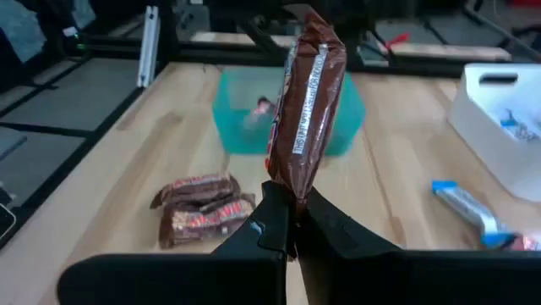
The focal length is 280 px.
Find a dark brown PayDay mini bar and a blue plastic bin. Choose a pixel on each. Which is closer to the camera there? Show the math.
Dark brown PayDay mini bar: pixel (303, 121), depth ~ 9.2 cm
Blue plastic bin: pixel (247, 83), depth ~ 42.2 cm
Comparison: 9.2 < 42.2
Closer to the camera: dark brown PayDay mini bar
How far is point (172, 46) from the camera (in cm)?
56.2
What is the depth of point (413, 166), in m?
0.352
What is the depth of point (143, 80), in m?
0.502
